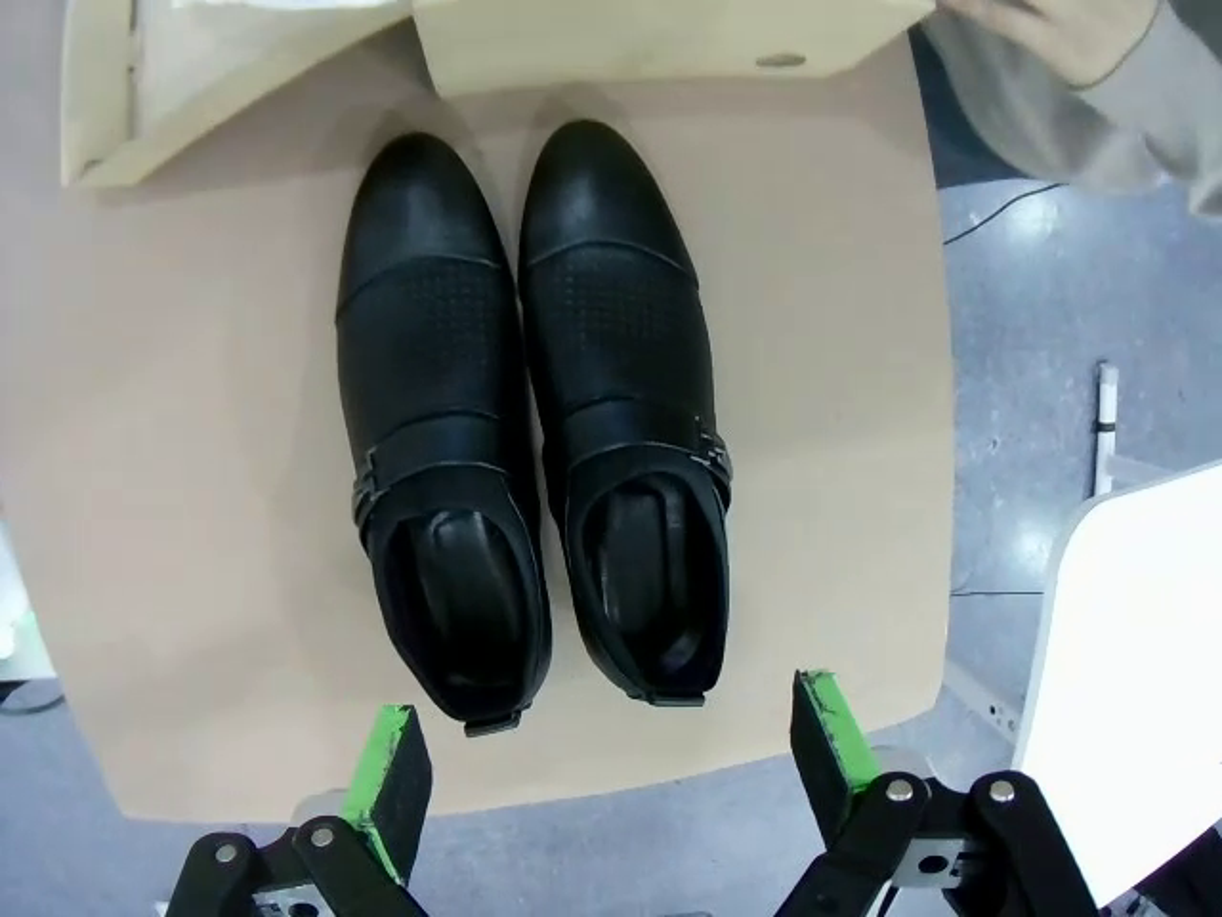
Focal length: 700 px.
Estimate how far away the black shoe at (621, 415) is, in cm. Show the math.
True size ~ 7.7 cm
Edge pixels: (544, 427), (712, 401)
Size in the image = sqrt((712 - 544)**2 + (427 - 401)**2) = 170 px
Depth = focal length * true size / size in the image = 700 * 7.7 / 170 = 31.7 cm
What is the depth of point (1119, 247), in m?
1.345
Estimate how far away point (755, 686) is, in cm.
40.5
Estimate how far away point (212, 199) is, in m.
0.304
